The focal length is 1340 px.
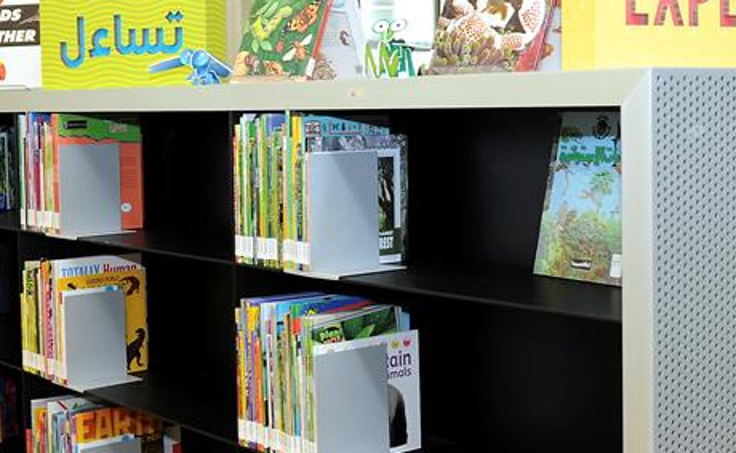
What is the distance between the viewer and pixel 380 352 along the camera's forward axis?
276 cm

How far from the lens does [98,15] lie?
3.72 metres

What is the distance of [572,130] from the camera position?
8.47 feet

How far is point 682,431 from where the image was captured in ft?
6.73

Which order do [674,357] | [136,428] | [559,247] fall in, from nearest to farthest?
1. [674,357]
2. [559,247]
3. [136,428]

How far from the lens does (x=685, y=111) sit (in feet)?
6.72

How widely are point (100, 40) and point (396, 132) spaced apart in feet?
3.93

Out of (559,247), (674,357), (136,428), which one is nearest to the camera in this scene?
(674,357)

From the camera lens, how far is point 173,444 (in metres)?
3.70

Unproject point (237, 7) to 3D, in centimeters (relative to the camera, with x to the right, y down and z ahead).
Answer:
(-70, -117, 723)

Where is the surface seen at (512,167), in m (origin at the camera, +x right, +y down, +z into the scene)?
(0.30, -0.12, 2.82)

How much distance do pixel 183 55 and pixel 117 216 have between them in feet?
1.79

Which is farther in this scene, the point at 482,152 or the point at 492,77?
the point at 482,152

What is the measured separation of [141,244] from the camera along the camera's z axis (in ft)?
11.1

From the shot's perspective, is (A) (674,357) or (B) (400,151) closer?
(A) (674,357)

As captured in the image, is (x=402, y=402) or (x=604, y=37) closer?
(x=604, y=37)

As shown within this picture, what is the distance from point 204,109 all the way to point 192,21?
56 cm

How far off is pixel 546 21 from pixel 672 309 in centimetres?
69

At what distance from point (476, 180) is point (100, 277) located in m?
1.23

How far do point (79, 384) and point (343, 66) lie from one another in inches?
47.9

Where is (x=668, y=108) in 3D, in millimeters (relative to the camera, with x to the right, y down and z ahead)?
(449, -176, 2018)

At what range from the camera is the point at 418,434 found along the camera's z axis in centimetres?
283

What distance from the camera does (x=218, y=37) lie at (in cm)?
352
